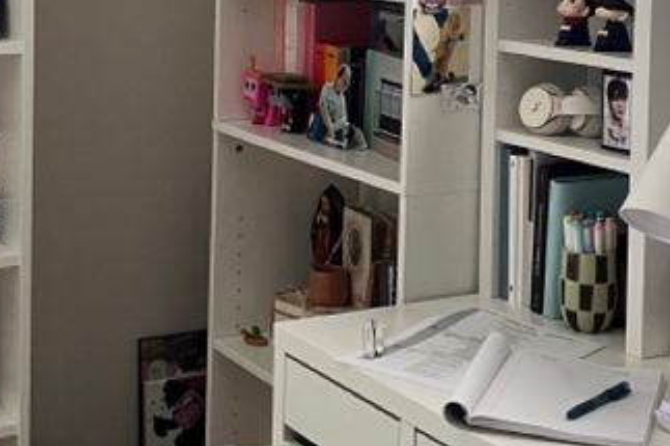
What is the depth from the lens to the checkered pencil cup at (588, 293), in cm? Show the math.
Opposite edges: (588, 251), (588, 334)
True size across the view ≈ 11.8 cm
Size in the image = 334 - 251 = 83 px
Focal length ≈ 1540 px
Distance = focal length · true size / size in the image = 1540 · 11.8 / 83 = 218.9 cm
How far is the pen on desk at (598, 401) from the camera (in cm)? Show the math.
Opposite edges: (566, 418), (631, 386)
True size across the view ≈ 8.9 cm
Size in the image = √((631 - 566)² + (418 - 386)²) = 72 px
Distance = focal length · true size / size in the image = 1540 · 8.9 / 72 = 190.4 cm
